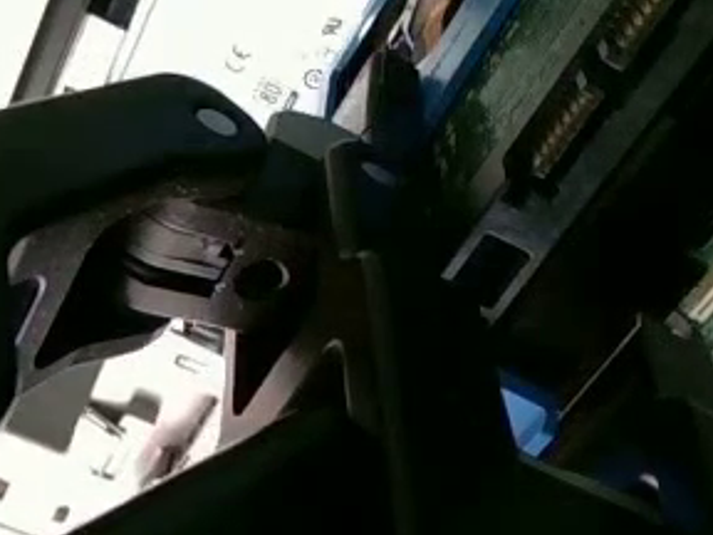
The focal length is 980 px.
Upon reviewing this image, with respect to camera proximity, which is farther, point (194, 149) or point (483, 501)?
point (194, 149)

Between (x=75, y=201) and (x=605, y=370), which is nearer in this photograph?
(x=75, y=201)

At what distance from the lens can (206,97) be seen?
114 millimetres

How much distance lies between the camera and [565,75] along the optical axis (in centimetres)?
11.7

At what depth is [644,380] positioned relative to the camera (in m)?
0.116

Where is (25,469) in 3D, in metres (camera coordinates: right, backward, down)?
(-0.199, -0.603, 0.121)

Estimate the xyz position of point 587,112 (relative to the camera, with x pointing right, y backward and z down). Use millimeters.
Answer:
(28, -116, -19)

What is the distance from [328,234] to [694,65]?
0.046 meters

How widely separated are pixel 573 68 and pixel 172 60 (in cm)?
19.2

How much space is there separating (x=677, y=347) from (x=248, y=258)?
56 mm

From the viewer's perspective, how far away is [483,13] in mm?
143

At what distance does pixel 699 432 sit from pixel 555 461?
0.024 meters

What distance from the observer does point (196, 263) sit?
11.1cm

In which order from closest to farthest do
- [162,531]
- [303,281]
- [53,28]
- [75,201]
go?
[162,531] < [75,201] < [303,281] < [53,28]

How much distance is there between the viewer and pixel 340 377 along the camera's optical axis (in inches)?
3.66

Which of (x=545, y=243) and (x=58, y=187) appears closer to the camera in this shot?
(x=58, y=187)

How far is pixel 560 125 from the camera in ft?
0.390

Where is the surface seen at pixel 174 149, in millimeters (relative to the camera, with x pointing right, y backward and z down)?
(-19, -103, -12)

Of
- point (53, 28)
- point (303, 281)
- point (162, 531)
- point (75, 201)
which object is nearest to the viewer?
point (162, 531)

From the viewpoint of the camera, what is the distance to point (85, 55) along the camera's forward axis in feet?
0.908

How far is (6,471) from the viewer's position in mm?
605
